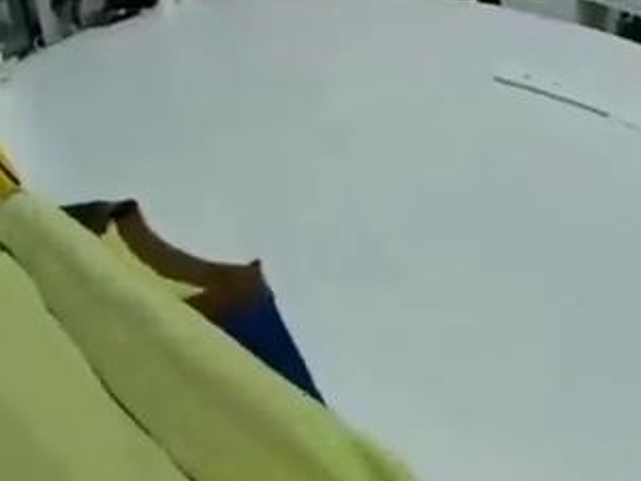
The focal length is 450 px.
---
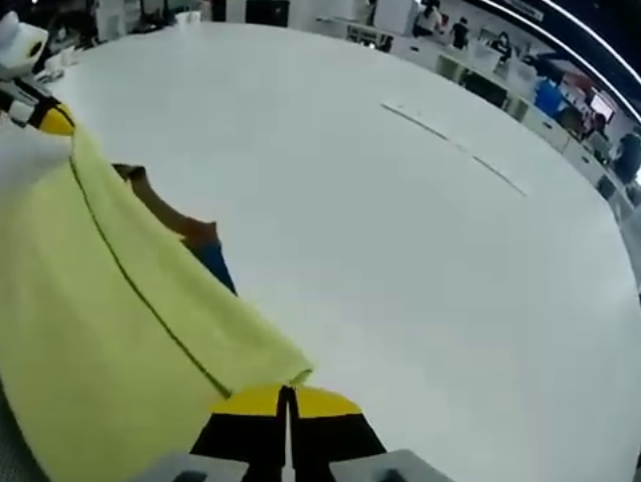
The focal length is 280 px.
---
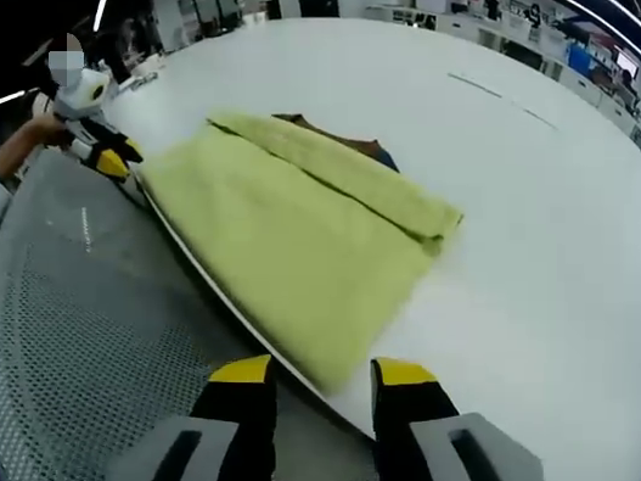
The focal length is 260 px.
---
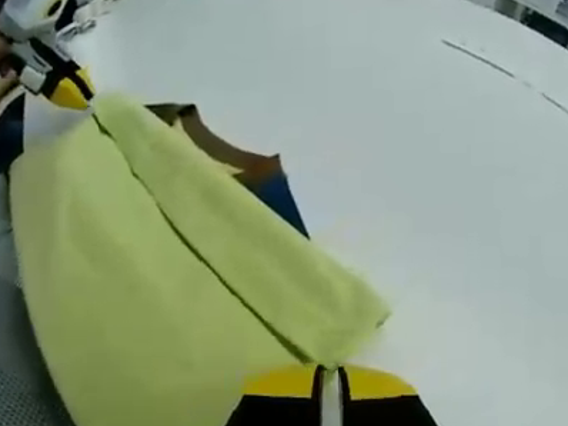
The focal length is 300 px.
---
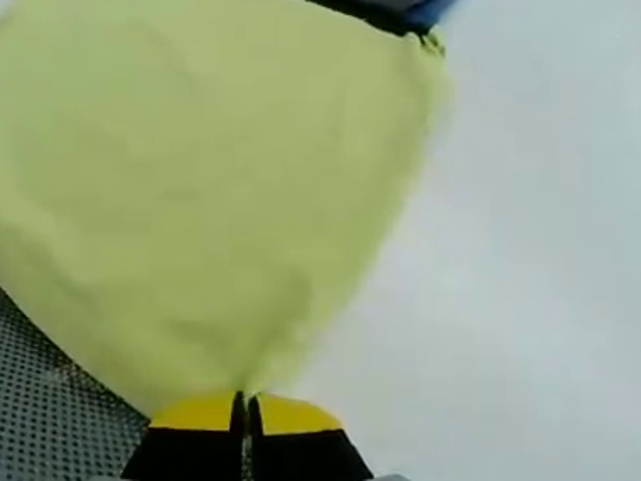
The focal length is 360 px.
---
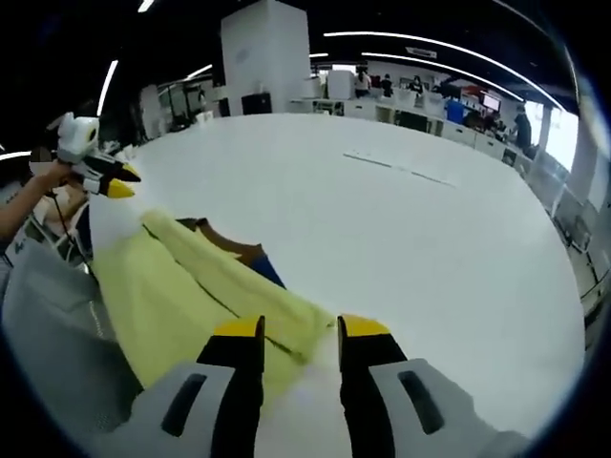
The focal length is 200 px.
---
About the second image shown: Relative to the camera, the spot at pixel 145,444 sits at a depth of 9 centimetres.
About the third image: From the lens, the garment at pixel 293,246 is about 20 centimetres away.
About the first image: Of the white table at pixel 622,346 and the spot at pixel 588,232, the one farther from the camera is the spot at pixel 588,232.
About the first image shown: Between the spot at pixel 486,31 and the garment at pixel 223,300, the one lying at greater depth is the spot at pixel 486,31.
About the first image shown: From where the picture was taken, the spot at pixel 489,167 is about 27 centimetres away.
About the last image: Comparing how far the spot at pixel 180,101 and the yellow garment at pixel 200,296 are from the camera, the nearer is the yellow garment at pixel 200,296.
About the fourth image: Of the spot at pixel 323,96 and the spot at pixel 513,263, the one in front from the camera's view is the spot at pixel 513,263.
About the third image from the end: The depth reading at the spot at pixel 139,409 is 11 centimetres.
